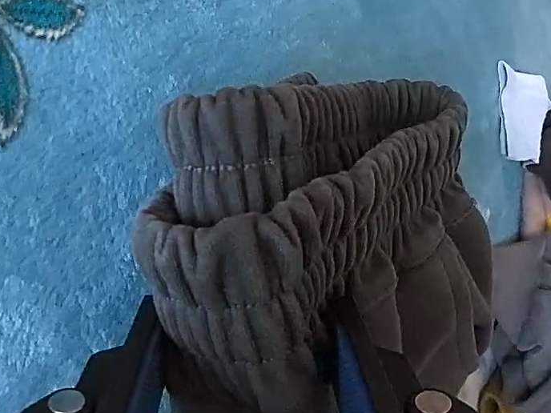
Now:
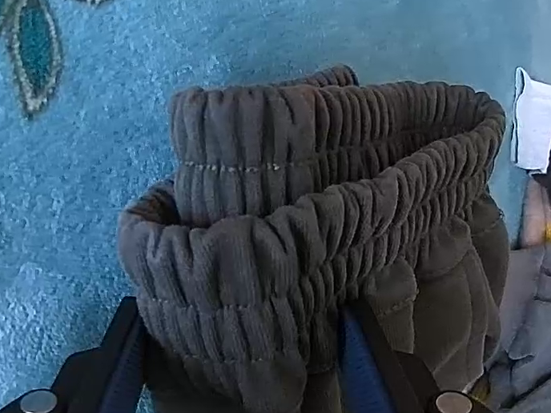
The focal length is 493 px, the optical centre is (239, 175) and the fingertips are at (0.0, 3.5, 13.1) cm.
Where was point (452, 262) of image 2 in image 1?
[427, 252]
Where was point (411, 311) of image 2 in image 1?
[394, 304]
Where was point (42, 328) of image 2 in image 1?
[28, 336]
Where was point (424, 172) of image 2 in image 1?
[392, 162]
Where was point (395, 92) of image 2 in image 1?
[357, 90]
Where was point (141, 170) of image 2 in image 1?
[109, 187]
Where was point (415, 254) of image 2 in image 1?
[390, 244]
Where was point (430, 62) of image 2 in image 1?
[402, 67]
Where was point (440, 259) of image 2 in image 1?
[414, 249]
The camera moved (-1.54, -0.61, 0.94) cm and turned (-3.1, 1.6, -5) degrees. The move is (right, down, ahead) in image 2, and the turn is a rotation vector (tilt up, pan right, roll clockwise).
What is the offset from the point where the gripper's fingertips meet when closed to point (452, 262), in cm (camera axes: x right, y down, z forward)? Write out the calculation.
Same point in image 1: (427, 252)
Lens distortion: too large to triangulate
Depth by eye: about 13.9 cm
Right of the camera: about 6.5 cm
Down from the camera: about 2.7 cm
From the fingertips = (right, down, depth) - fingertips = (6.5, 2.7, 13.9) - (0.0, 3.5, 13.1) = (6.5, -0.8, 0.8) cm
Would closing now pinch that exact spot? no
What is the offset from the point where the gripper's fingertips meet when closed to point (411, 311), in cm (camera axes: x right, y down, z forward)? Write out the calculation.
Same point in image 1: (394, 304)
Lens distortion: too large to triangulate
Depth by eye: about 12.7 cm
Right of the camera: about 4.8 cm
Down from the camera: about 3.8 cm
From the fingertips = (right, down, depth) - fingertips = (4.8, 3.8, 12.7) - (0.0, 3.5, 13.1) = (4.8, 0.3, -0.4) cm
Would closing now pinch that exact spot? maybe
